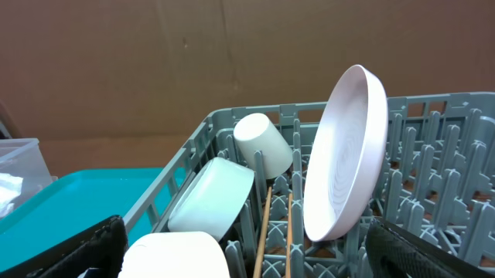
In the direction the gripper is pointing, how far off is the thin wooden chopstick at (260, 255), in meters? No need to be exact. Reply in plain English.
Counting only the direction the gripper points, the thin wooden chopstick at (260, 255) is ahead of the jaw tips by 0.12 m.
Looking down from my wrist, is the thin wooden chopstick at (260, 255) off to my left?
No
